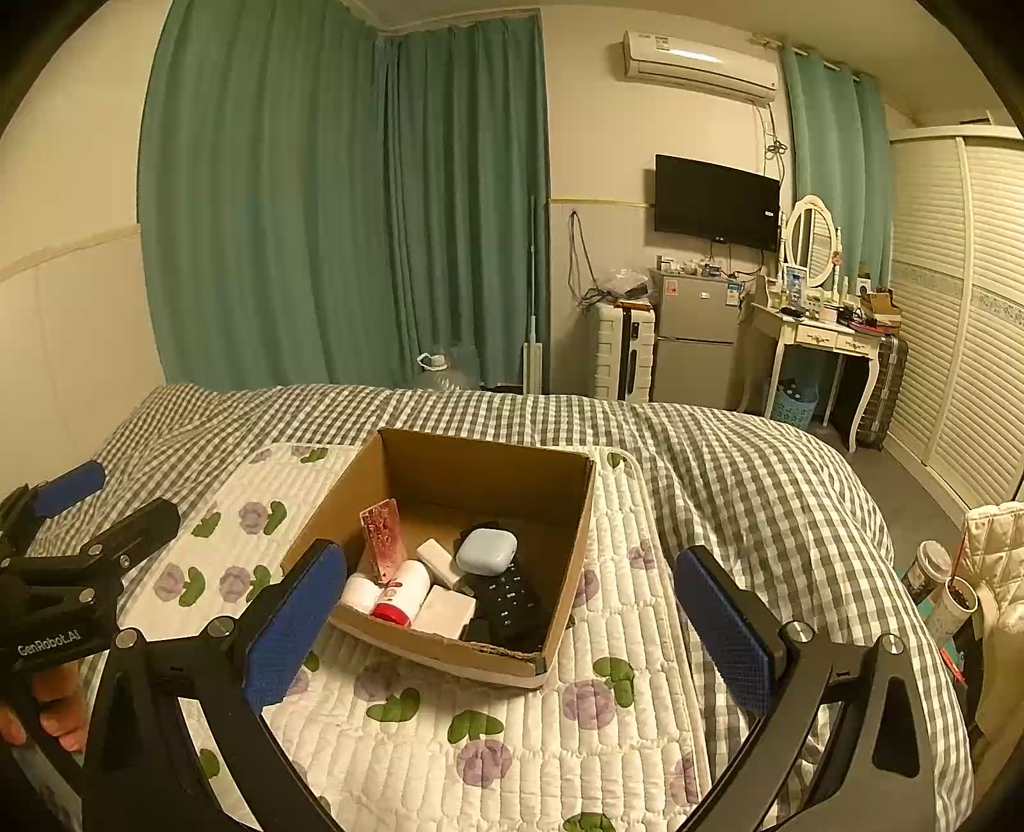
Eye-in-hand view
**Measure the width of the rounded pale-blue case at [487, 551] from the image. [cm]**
~5.0 cm.

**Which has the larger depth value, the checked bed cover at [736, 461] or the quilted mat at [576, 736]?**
The checked bed cover.

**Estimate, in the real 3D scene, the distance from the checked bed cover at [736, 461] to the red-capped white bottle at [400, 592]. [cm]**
~37.1 cm.

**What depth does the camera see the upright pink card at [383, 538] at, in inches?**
~13.4 in.

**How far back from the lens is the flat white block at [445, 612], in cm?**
~31.4 cm.

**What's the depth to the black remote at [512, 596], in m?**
~0.303 m.

